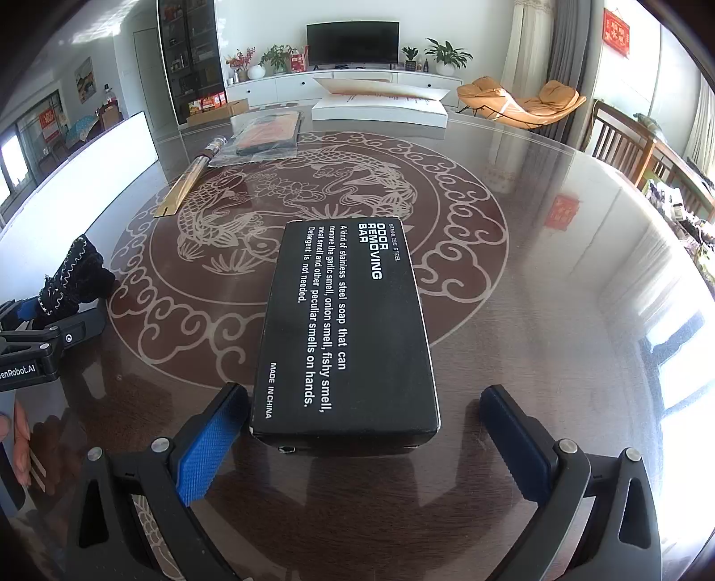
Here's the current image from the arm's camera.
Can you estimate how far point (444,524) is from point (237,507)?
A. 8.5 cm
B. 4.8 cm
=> A
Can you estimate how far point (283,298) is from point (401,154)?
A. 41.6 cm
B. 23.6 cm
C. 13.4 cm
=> B
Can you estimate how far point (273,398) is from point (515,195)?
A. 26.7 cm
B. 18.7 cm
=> A
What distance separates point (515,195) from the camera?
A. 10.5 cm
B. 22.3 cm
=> B
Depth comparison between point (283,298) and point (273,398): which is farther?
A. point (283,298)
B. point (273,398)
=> A
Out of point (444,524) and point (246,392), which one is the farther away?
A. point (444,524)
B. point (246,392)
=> B
